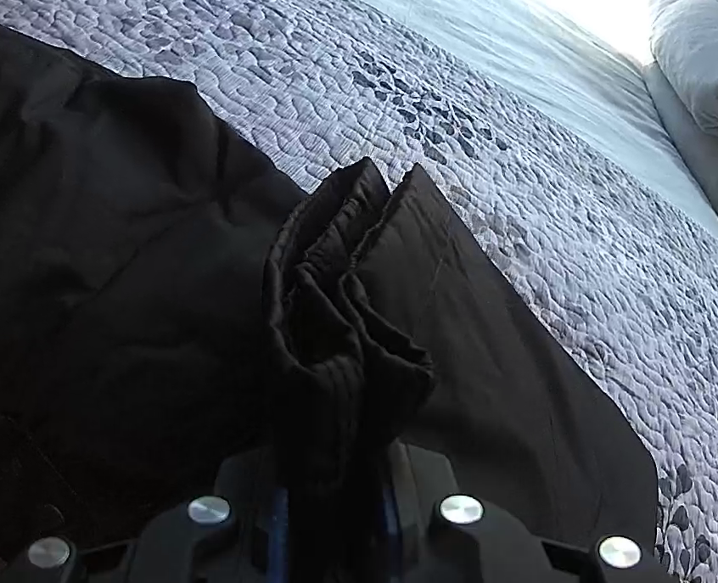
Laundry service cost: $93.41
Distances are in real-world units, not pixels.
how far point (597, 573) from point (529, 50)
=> about 37.6 inches
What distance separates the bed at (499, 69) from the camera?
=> about 27.9 inches
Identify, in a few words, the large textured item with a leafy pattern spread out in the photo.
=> A quilted bedspread
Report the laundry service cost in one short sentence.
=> The laundry service cost is $93.41.
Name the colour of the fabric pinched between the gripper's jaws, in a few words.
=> Black
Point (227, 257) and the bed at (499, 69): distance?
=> about 25.0 inches
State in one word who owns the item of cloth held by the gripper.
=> Unknown
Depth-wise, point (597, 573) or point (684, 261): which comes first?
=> point (597, 573)
